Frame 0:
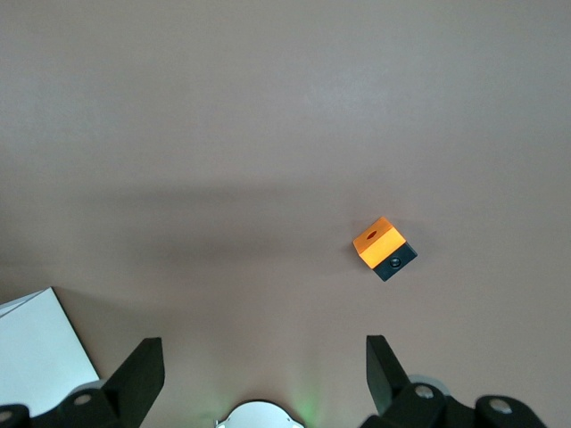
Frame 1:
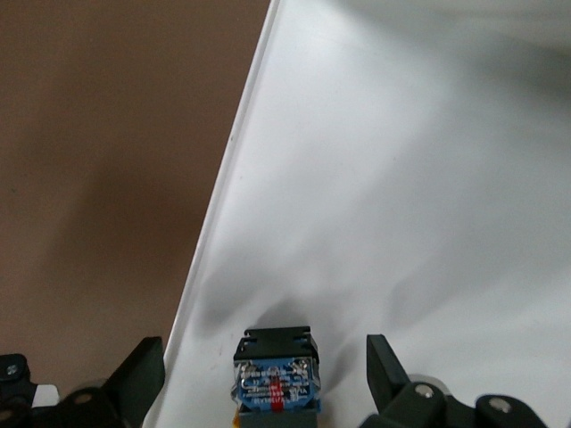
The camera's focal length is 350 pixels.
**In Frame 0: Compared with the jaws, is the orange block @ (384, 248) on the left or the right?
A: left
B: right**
B

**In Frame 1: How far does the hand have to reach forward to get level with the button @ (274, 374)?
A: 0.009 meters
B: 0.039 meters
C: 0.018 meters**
B

